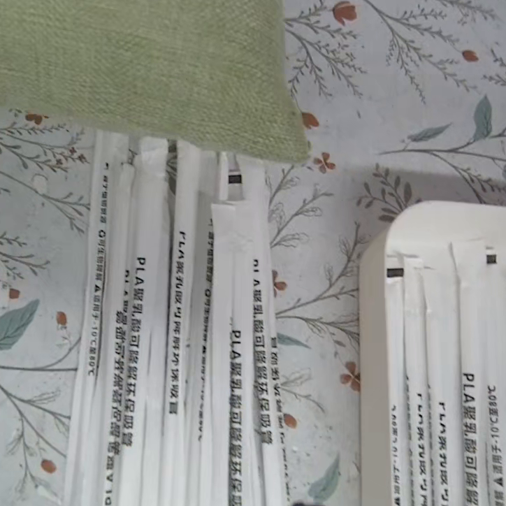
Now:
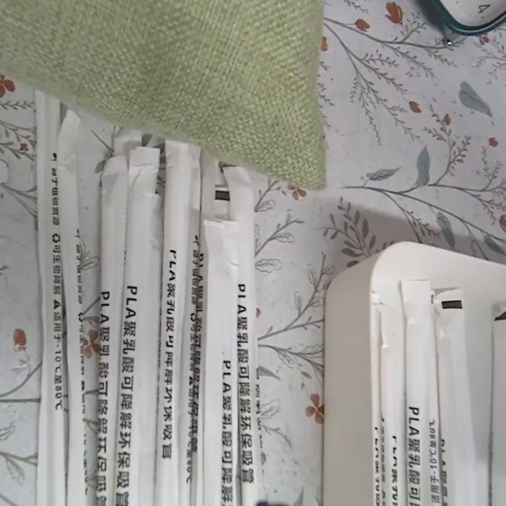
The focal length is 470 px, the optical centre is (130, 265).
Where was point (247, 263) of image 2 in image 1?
[260, 239]
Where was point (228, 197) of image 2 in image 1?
[240, 179]
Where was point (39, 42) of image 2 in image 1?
[29, 82]
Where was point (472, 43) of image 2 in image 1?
out of view
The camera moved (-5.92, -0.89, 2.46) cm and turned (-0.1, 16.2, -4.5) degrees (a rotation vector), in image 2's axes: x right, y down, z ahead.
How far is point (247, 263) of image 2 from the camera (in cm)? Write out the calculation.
In image 1: (260, 239)
Lens distortion: small
With the camera's turn undone = (260, 239) rotated by (0.1, -16.2, 4.5) degrees = (126, 244)
Parallax in x = 126 - 247 = -121 px
Pixels from centre = 126 - 130 = -4 px
Depth = (focal length * move right - pixels from centre * move ahead) / parallax = (470 * (-5.92) - (-4) * 2.46) / (-121) = (-2782.4 - (-9.84)) / (-121) = -2772.56 / (-121) = 22.9 cm
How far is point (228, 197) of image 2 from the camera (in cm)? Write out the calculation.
In image 1: (240, 179)
Lens distortion: small
With the camera's turn undone = (240, 179) rotated by (0.1, -16.2, 4.5) degrees = (112, 184)
Parallax in x = 112 - 228 = -116 px
Pixels from centre = 112 - 130 = -18 px
Depth = (focal length * move right - pixels from centre * move ahead) / parallax = (470 * (-5.92) - (-18) * 2.46) / (-116) = (-2782.4 - (-44.28)) / (-116) = -2738.12 / (-116) = 23.6 cm
